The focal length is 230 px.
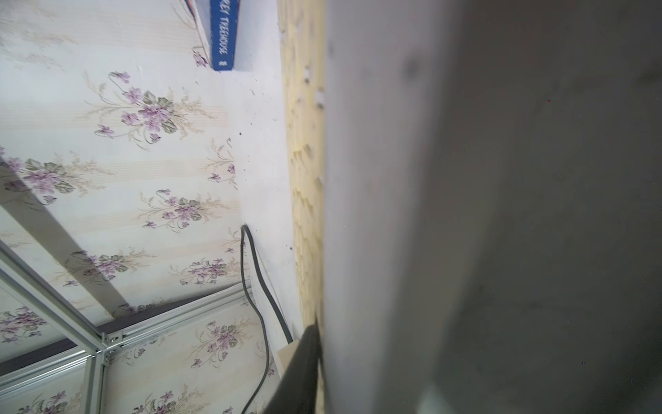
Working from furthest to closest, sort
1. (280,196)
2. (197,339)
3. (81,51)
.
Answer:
(197,339) > (81,51) > (280,196)

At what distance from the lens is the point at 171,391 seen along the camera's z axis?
1.920ft

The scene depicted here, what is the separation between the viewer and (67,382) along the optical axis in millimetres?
557

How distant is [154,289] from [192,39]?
61.4 centimetres

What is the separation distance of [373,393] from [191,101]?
50.1 centimetres

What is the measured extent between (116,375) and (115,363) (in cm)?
3.0

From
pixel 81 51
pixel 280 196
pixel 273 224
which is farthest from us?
pixel 81 51

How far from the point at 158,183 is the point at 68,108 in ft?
0.549

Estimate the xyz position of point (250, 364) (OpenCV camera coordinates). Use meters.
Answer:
(-0.233, 0.418, 0.654)

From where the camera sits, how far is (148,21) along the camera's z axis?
34.3 centimetres

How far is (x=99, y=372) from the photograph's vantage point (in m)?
0.564

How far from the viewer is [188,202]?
54.4 cm

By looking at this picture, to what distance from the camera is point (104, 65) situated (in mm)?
352

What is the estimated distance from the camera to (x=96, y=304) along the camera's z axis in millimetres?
596

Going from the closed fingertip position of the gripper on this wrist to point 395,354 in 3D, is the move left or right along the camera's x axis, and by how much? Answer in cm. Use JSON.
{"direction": "right", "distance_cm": 1.9}

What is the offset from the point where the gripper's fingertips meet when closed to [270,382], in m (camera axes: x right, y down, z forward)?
(-0.170, 0.399, 0.537)

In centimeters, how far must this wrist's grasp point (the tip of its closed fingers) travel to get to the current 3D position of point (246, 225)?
46.3

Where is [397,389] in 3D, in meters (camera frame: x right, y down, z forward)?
(0.017, 0.046, 0.062)

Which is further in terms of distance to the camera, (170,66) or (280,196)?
(170,66)

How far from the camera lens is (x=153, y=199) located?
0.505 metres

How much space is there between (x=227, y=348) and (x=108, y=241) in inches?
15.79

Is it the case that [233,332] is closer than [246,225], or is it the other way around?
[246,225]

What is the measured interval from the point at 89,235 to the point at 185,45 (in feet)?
1.393

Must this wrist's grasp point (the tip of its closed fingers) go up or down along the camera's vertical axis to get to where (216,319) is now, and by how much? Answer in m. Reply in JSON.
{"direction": "down", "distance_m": 0.281}

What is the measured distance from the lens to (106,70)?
35.6 centimetres

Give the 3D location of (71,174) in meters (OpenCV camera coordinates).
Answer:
(-0.469, -0.052, 0.415)

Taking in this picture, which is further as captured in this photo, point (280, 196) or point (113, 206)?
point (113, 206)
